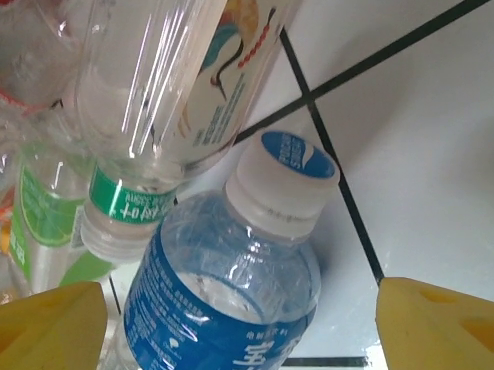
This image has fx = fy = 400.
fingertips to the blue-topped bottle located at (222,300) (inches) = 1.0
